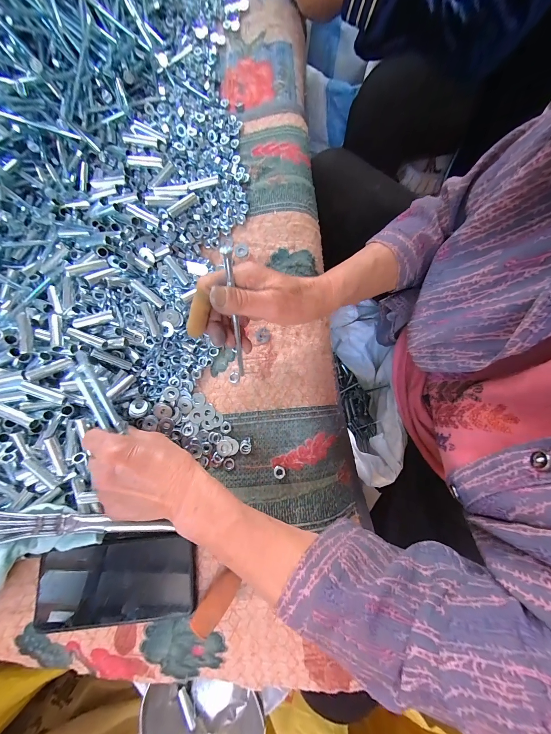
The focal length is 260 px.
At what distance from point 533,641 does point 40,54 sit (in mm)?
704

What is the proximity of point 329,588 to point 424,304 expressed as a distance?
0.908 feet

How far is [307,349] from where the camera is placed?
333 millimetres

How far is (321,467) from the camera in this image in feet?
1.022

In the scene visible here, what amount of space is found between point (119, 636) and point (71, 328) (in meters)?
0.337

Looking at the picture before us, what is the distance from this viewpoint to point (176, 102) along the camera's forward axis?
366mm

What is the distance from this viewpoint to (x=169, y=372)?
0.325 metres

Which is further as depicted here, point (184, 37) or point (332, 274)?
point (184, 37)

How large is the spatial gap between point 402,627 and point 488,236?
12.26 inches

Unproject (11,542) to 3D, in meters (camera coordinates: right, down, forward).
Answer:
(-0.260, 0.173, 0.258)

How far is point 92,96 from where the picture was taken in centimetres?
34.6

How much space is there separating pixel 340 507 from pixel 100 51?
0.649 meters

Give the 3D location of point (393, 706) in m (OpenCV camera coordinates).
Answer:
(0.081, 0.234, 0.181)

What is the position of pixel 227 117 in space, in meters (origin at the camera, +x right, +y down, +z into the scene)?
(-0.069, -0.361, 0.380)

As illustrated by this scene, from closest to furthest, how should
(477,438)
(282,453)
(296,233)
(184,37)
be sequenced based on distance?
(477,438) < (282,453) < (296,233) < (184,37)

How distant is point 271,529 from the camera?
0.232 meters

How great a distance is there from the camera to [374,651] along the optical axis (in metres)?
0.184

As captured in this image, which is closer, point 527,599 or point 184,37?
point 527,599

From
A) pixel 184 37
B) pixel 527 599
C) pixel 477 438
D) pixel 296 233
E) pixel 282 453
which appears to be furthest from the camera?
pixel 184 37

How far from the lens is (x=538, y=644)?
13.6 cm

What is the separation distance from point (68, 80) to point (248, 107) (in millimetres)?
232

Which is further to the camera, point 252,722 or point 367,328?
point 367,328

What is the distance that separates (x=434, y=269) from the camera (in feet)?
0.901
